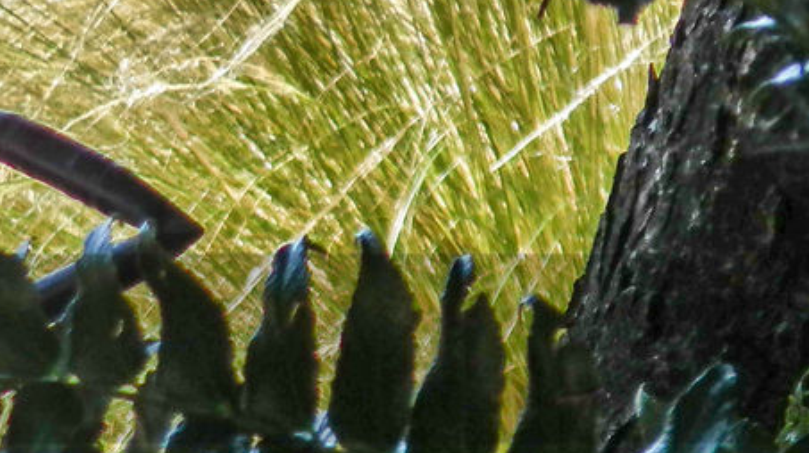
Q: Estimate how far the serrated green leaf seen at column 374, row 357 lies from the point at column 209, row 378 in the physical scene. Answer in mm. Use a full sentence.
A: Going straight from the point at column 209, row 378 to the serrated green leaf seen at column 374, row 357 covers 48 mm.
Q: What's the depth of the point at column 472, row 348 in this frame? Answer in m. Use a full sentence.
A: Looking through the camera, the point at column 472, row 348 is about 1.04 m away.
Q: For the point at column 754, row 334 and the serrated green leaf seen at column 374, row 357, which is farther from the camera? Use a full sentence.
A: Looking at the point at column 754, row 334 and the serrated green leaf seen at column 374, row 357, the one further back is the point at column 754, row 334.
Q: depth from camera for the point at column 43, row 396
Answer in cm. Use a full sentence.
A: The estimated depth of the point at column 43, row 396 from the camera is 105 cm.
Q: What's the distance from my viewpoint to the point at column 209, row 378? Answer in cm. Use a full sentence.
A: From where the picture was taken, the point at column 209, row 378 is about 105 cm away.
